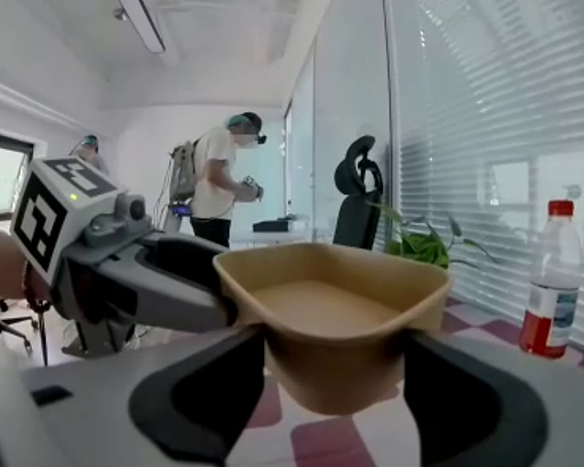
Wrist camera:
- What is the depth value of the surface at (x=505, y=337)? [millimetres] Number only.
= 279
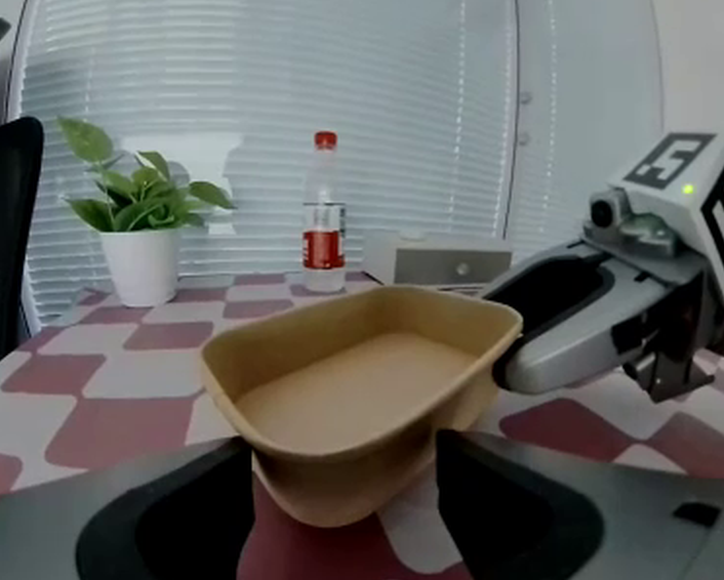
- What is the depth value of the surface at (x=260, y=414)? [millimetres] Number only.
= 118
